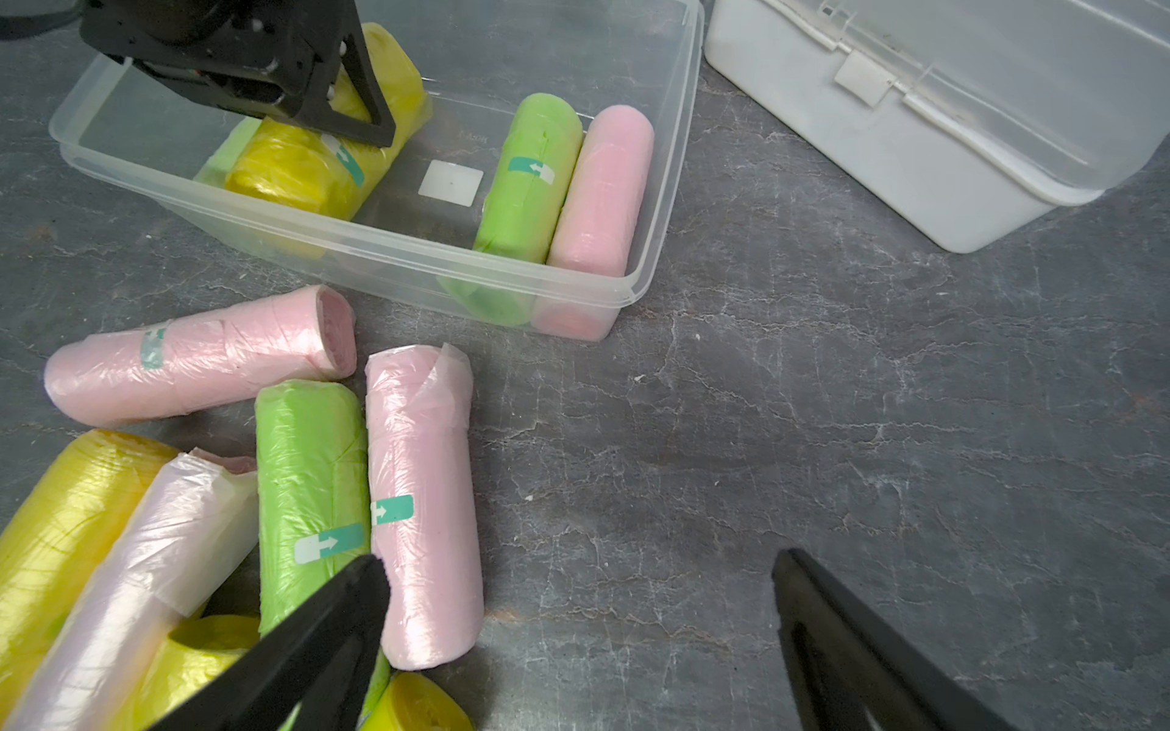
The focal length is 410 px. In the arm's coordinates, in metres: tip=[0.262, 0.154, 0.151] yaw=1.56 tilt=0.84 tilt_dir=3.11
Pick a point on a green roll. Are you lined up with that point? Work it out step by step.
Green roll: pixel (542, 145)
Where the gripper would land if lowered vertically: (572, 553)
Error right in the image ≈ -0.020 m
Error up in the image ≈ 0.217 m
Image right, in the arm's axes = (cos(yaw), sin(yaw)) = (cos(1.56), sin(1.56)) = (0.011, 1.000)
Image up, in the arm's axes = (-sin(yaw), cos(yaw)) = (-1.000, 0.011)
Move = error right × image right + error up × image up = -0.020 × (0.011, 1.000) + 0.217 × (-1.000, 0.011) = (-0.217, -0.018) m
Target = tip + move = (0.262, 0.154) + (-0.217, -0.018) = (0.045, 0.136) m
Distance to move = √((-0.217)² + (-0.018)²) = 0.218 m
Lined up (within 0.02 m)? 0.218 ≥ 0.02, so no
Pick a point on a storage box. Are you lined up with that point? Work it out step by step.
Storage box: pixel (989, 110)
Where the gripper would land if lowered vertically: (572, 553)
Error right in the image ≈ 0.230 m
Error up in the image ≈ 0.213 m
Image right, in the arm's axes = (cos(yaw), sin(yaw)) = (cos(1.56), sin(1.56)) = (0.011, 1.000)
Image up, in the arm's axes = (-sin(yaw), cos(yaw)) = (-1.000, 0.011)
Move = error right × image right + error up × image up = 0.230 × (0.011, 1.000) + 0.213 × (-1.000, 0.011) = (-0.210, 0.232) m
Target = tip + move = (0.262, 0.154) + (-0.210, 0.232) = (0.052, 0.386) m
Distance to move = √((-0.210)² + 0.232²) = 0.313 m
Lined up (within 0.02 m)? 0.313 ≥ 0.02, so no
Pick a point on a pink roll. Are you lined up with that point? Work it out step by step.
Pink roll: pixel (180, 367)
Where the gripper would land if lowered vertically: (572, 553)
Error right in the image ≈ -0.205 m
Error up in the image ≈ 0.083 m
Image right, in the arm's axes = (cos(yaw), sin(yaw)) = (cos(1.56), sin(1.56)) = (0.011, 1.000)
Image up, in the arm's axes = (-sin(yaw), cos(yaw)) = (-1.000, 0.011)
Move = error right × image right + error up × image up = -0.205 × (0.011, 1.000) + 0.083 × (-1.000, 0.011) = (-0.085, -0.204) m
Target = tip + move = (0.262, 0.154) + (-0.085, -0.204) = (0.177, -0.050) m
Distance to move = √((-0.085)² + (-0.204)²) = 0.221 m
Lined up (within 0.02 m)? 0.221 ≥ 0.02, so no
